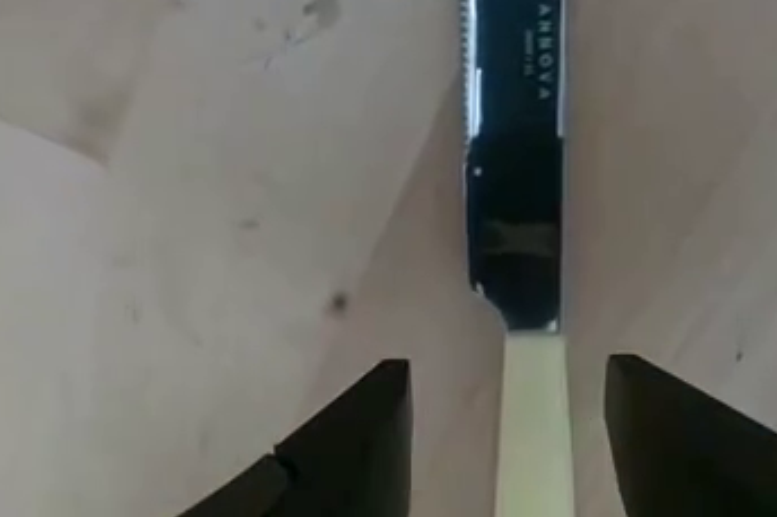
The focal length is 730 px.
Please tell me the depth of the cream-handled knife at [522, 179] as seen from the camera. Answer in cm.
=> 11.3 cm
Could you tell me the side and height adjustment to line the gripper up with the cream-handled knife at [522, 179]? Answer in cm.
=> 0.3 cm to the right and 2.8 cm up
